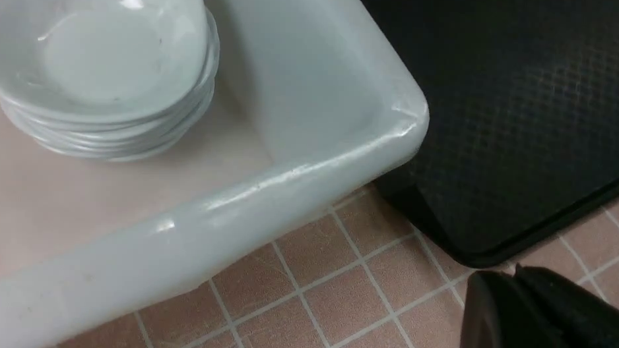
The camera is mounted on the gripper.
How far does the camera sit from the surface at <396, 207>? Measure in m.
0.42 meters
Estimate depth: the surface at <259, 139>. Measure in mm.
421 millimeters
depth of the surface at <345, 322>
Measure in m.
0.38 meters
